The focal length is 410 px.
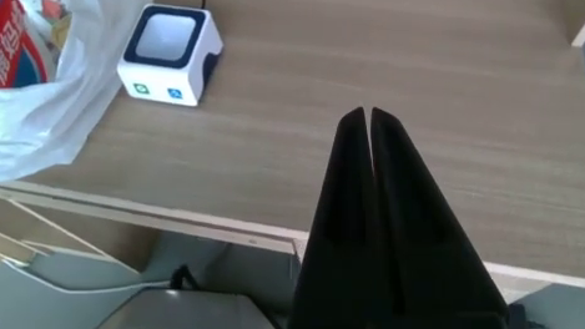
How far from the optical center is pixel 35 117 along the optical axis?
45.5cm

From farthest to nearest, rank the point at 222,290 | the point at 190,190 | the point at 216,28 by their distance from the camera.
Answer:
the point at 222,290 > the point at 216,28 > the point at 190,190

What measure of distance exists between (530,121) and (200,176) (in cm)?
40.2

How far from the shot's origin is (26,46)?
525 millimetres

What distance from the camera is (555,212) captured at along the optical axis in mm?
426

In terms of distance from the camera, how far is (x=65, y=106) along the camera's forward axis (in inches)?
18.84

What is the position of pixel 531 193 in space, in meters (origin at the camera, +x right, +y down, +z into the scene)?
(0.269, 0.033, 0.437)

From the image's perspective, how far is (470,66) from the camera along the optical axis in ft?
1.707

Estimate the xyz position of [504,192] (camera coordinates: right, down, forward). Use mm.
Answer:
(237, 32, 438)

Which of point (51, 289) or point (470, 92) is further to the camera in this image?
point (51, 289)

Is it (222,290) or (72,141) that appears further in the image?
(222,290)

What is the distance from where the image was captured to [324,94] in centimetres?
51.9

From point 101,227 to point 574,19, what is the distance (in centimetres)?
99.4

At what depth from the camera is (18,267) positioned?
120.1 centimetres

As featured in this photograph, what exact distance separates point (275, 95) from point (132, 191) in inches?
7.92

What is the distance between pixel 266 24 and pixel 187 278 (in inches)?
30.46

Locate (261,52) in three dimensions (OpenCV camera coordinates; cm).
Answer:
(-4.2, -15.4, 56.3)

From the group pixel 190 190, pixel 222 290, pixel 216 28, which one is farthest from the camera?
pixel 222 290

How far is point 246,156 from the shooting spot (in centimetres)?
48.6

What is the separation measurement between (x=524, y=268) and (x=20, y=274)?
128.3 cm

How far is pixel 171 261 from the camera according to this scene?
3.812 feet

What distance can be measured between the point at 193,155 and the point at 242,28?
0.709ft
